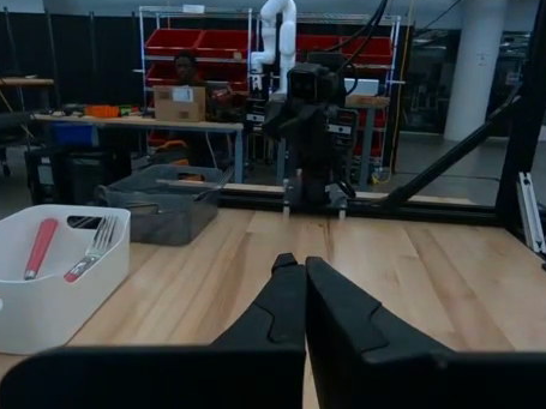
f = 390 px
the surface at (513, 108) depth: 0.7 meters
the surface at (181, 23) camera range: 3.8 meters
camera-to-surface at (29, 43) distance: 3.8 meters
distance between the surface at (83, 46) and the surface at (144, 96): 0.9 meters
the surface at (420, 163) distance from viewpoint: 3.9 meters
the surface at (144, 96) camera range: 3.4 meters
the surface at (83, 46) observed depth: 3.7 meters
